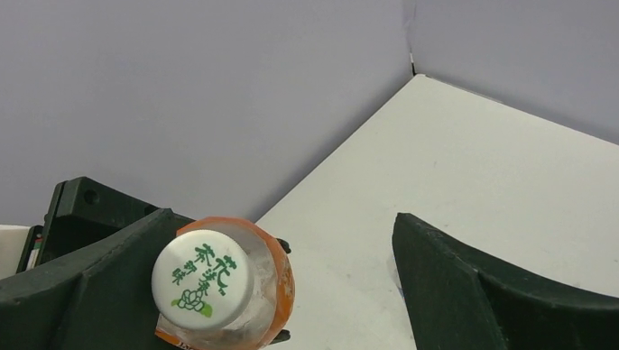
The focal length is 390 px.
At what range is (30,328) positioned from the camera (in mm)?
64

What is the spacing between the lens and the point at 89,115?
0.504 metres

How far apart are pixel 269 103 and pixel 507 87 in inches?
17.81

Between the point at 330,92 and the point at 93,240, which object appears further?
the point at 330,92

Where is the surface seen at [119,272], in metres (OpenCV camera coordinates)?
(-0.049, 0.025, 0.098)

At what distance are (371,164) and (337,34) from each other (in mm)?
258

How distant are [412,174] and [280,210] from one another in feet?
0.878

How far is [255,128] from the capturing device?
2.277 ft

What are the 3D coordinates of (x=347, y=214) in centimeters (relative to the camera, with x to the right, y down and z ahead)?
(7.1, 7.3, 73.8)

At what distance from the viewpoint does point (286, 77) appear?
0.687 meters

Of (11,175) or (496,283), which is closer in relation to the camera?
(496,283)

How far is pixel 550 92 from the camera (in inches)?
27.10

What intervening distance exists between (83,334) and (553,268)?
2.088 feet

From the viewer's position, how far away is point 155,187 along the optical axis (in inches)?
24.25

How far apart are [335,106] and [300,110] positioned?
92mm

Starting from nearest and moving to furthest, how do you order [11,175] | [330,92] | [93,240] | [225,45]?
1. [93,240]
2. [11,175]
3. [225,45]
4. [330,92]

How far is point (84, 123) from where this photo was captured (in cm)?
50.4

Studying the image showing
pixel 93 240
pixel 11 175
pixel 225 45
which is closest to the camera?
pixel 93 240

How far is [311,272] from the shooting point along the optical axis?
0.686 metres

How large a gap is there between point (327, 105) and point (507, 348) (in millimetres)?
730

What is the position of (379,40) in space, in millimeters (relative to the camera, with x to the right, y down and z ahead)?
(142, -274, 798)

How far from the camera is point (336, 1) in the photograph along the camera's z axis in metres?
0.684

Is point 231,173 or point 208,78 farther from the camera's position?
point 231,173
